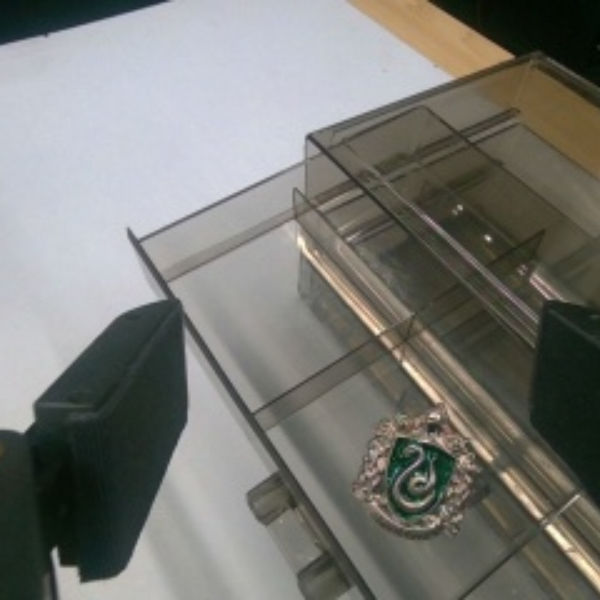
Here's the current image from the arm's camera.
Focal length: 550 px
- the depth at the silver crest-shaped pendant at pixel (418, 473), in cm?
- The silver crest-shaped pendant at pixel (418, 473) sits about 16.0 cm away.
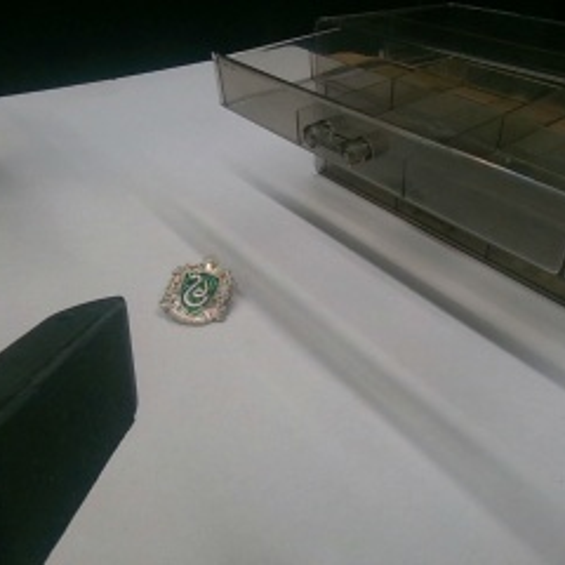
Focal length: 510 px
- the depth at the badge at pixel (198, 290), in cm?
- The badge at pixel (198, 290) sits about 25.5 cm away.
